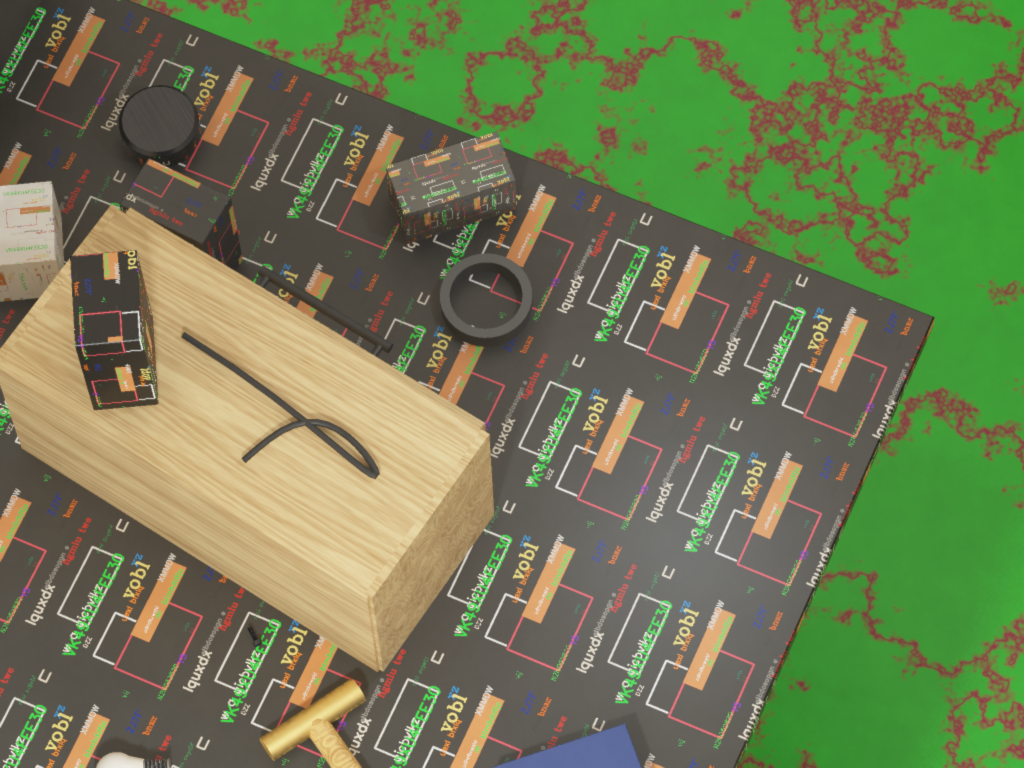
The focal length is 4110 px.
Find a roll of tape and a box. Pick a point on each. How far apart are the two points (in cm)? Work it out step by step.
Roll of tape: at (486, 266), depth ≈ 430.4 cm
Box: at (451, 187), depth ≈ 427.3 cm
Offset across the image ≈ 8.9 cm
Depth offset = 430.4 - 427.3 = 3.1 cm
Straight-line distance = √(offset across the image² + depth offset²) = √(8.9² + 3.1²) = 9.4 cm
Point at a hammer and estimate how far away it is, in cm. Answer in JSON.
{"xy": [318, 727], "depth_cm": 409.8}
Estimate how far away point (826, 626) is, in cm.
490.5
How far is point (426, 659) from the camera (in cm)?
415.0
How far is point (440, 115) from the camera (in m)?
5.179
